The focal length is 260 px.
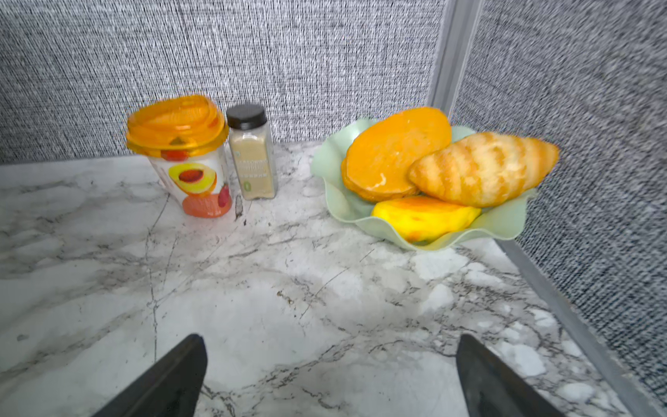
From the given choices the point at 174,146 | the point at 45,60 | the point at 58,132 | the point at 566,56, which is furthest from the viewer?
the point at 58,132

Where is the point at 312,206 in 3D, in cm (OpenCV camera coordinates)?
(-2.7, -0.2, 34.0)

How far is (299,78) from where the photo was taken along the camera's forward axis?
0.416m

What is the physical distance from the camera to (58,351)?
0.208m

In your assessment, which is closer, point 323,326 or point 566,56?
point 323,326

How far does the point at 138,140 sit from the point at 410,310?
0.295 meters

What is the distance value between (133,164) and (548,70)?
590 millimetres

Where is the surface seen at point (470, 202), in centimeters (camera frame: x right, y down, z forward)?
(13.7, -0.6, 26.1)

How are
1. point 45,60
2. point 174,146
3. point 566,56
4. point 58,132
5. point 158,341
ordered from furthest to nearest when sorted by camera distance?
point 58,132, point 45,60, point 566,56, point 174,146, point 158,341

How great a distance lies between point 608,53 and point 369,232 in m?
0.270

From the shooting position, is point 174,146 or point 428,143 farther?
point 428,143

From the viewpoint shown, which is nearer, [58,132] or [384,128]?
[384,128]

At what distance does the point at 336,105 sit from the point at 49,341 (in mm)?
433

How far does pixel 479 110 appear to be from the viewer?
1.334ft

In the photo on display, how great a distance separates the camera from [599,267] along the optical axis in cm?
26.4

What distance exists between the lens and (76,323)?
0.224 metres

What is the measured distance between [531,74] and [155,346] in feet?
1.568

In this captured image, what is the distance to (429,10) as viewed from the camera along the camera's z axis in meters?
0.391

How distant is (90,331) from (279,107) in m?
0.353

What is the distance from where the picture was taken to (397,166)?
295 mm

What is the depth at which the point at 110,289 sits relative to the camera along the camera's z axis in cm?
24.9

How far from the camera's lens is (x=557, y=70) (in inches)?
11.37

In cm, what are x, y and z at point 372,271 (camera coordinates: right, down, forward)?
(3.9, 5.9, 26.6)
